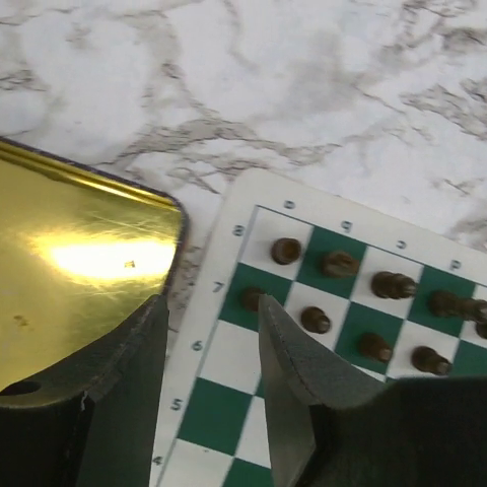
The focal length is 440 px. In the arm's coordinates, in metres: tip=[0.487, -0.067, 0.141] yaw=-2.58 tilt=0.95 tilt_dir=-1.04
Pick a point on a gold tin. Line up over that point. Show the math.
Gold tin: pixel (69, 235)
Spot straight below the gripper: (210, 295)
Offset right in the picture ≈ -0.084 m
Offset up in the picture ≈ 0.037 m
Picture right, in the arm's axes = (cos(yaw), sin(yaw)) = (cos(-2.58), sin(-2.58)) = (-0.846, -0.533)
Picture up, in the arm's axes = (-sin(yaw), cos(yaw)) = (0.533, -0.846)
Move = offset right × picture right + offset up × picture up = -0.084 × (-0.846, -0.533) + 0.037 × (0.533, -0.846) = (0.091, 0.013) m
Goal = tip + move = (0.487, -0.067) + (0.091, 0.013) = (0.578, -0.054) m
Length of the move = √(0.091² + 0.013²) = 0.092 m
Lined up before the move (within 0.02 m)? 0.092 ≥ 0.02, so no
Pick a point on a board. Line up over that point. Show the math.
Board: pixel (209, 435)
Spot straight below the gripper: (210, 295)
Offset right in the picture ≈ 0.000 m
Offset up in the picture ≈ -0.085 m
Picture right, in the arm's axes = (cos(yaw), sin(yaw)) = (cos(-2.58), sin(-2.58)) = (-0.846, -0.533)
Picture up, in the arm's axes = (-sin(yaw), cos(yaw)) = (0.533, -0.846)
Move = offset right × picture right + offset up × picture up = 0.000 × (-0.846, -0.533) + (-0.085) × (0.533, -0.846) = (-0.045, 0.072) m
Goal = tip + move = (0.487, -0.067) + (-0.045, 0.072) = (0.442, 0.005) m
Length of the move = √((-0.045)² + 0.072²) = 0.085 m
Lined up before the move (within 0.02 m)? 0.085 ≥ 0.02, so no
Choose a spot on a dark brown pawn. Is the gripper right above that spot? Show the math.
Dark brown pawn: pixel (427, 360)
Spot straight below the gripper: (210, 295)
Offset right in the picture ≈ 0.134 m
Offset up in the picture ≈ -0.041 m
Picture right, in the arm's axes = (cos(yaw), sin(yaw)) = (cos(-2.58), sin(-2.58)) = (-0.846, -0.533)
Picture up, in the arm's axes = (-sin(yaw), cos(yaw)) = (0.533, -0.846)
Move = offset right × picture right + offset up × picture up = 0.134 × (-0.846, -0.533) + (-0.041) × (0.533, -0.846) = (-0.135, -0.037) m
Goal = tip + move = (0.487, -0.067) + (-0.135, -0.037) = (0.352, -0.104) m
Length of the move = √((-0.135)² + (-0.037)²) = 0.140 m
Lined up (within 0.02 m)? 0.140 ≥ 0.02, so no
